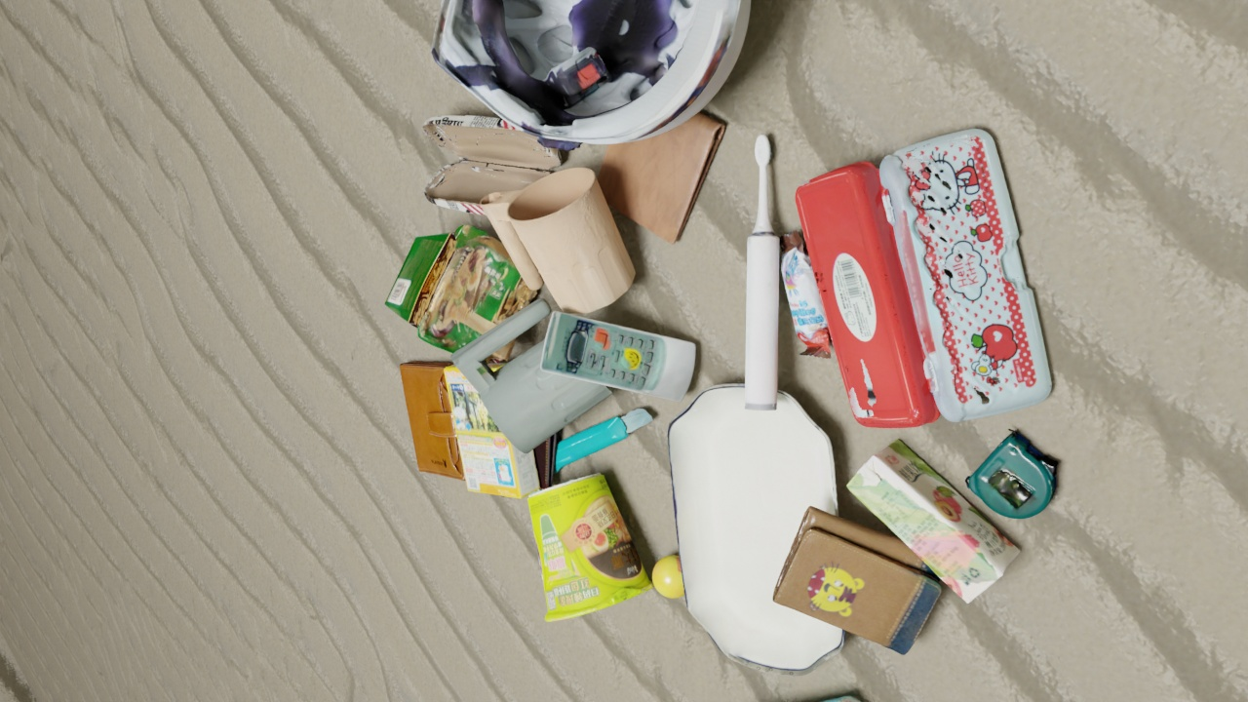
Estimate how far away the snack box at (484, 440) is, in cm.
93.7
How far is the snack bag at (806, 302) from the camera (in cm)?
71.6
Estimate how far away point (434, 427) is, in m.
1.00
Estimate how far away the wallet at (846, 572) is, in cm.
71.4
